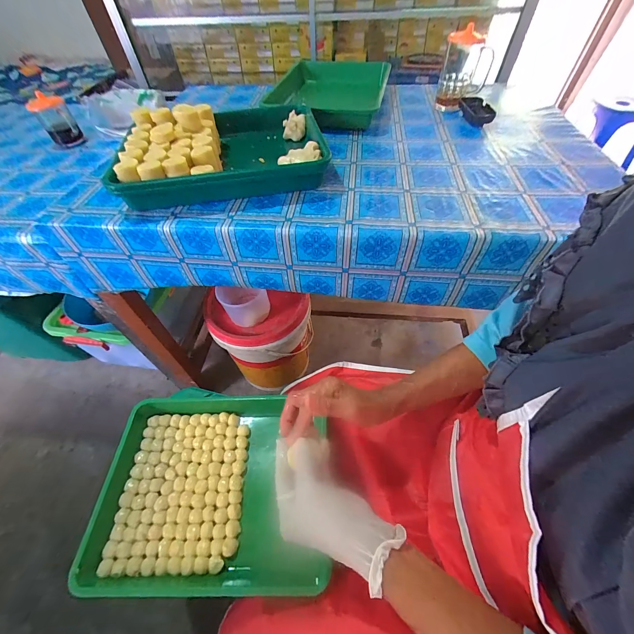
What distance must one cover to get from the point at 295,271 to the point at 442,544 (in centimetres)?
42.0

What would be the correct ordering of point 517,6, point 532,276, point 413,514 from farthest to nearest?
point 517,6
point 413,514
point 532,276

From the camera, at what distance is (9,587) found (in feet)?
2.614

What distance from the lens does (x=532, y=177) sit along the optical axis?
506mm

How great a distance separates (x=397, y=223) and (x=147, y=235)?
40.0 cm

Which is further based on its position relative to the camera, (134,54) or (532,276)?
(134,54)

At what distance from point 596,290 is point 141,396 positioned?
1259 mm

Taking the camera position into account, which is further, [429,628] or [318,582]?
[318,582]

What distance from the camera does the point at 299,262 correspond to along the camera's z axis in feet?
1.581

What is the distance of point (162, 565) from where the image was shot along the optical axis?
419mm

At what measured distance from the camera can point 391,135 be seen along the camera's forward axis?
2.057 ft

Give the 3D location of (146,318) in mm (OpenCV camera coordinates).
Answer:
(-407, 5, 688)

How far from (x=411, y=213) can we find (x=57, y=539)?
4.463 feet

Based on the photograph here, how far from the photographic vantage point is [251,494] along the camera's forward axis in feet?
1.569

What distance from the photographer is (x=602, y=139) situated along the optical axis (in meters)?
1.333

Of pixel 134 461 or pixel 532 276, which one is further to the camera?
pixel 134 461

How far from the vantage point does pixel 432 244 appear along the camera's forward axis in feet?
1.402

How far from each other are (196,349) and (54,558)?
2.377 ft

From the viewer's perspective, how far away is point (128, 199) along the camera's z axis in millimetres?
453

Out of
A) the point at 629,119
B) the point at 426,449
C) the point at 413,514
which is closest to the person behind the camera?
the point at 413,514

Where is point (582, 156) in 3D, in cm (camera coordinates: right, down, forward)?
(49.6, -30.0, 53.8)

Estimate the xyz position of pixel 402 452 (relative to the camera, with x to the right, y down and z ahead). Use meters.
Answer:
(0.125, 0.197, 0.419)

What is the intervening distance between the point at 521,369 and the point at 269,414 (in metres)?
0.425
